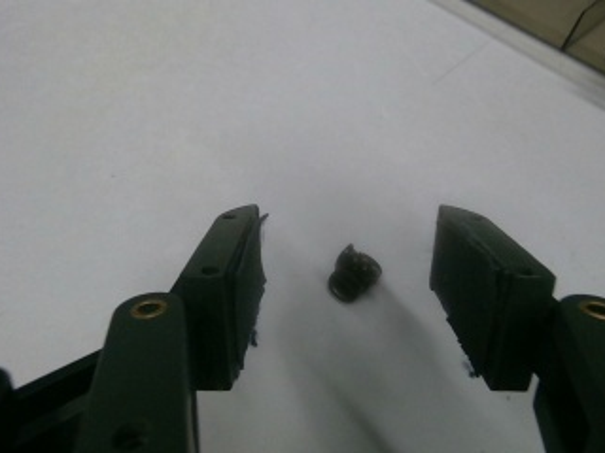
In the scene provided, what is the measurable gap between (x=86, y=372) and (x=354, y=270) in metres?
0.073

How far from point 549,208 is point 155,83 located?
15.6 cm

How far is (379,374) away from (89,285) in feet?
0.288

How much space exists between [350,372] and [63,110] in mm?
146

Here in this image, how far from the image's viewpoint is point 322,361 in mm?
111

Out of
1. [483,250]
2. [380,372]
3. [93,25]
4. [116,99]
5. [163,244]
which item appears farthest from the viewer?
[93,25]

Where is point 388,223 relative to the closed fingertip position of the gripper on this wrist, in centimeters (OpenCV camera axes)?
(1.6, -0.7, 2.1)

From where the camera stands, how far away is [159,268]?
0.415 feet

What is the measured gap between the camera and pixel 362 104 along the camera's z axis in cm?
16.1

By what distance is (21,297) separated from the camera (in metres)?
0.122

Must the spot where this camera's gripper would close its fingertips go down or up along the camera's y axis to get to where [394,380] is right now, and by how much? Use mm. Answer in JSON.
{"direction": "down", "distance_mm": 34}

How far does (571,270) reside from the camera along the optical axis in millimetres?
123

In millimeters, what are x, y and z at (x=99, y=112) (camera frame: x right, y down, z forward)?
(-79, -45, 162)

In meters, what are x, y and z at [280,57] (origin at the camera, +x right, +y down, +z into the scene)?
(-0.009, -0.073, 0.176)

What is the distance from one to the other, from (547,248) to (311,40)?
0.421 ft

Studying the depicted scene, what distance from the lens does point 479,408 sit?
0.341 ft

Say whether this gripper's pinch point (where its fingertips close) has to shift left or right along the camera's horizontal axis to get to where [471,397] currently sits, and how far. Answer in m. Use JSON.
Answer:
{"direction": "right", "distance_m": 0.032}

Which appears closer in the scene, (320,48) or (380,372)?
(380,372)

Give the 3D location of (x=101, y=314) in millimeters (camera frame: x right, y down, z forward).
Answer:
(-58, 25, 119)

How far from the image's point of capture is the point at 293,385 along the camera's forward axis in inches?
4.26

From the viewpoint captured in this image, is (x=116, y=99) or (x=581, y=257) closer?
(x=581, y=257)

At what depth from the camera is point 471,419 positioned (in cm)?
10.3

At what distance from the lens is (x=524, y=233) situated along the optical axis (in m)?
0.130

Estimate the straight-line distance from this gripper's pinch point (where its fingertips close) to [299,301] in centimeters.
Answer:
2.2

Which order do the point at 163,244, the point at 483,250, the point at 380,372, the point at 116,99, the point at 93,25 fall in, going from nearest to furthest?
the point at 483,250 → the point at 380,372 → the point at 163,244 → the point at 116,99 → the point at 93,25

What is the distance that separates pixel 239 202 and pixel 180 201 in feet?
0.065

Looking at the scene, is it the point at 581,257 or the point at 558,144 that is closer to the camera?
the point at 581,257
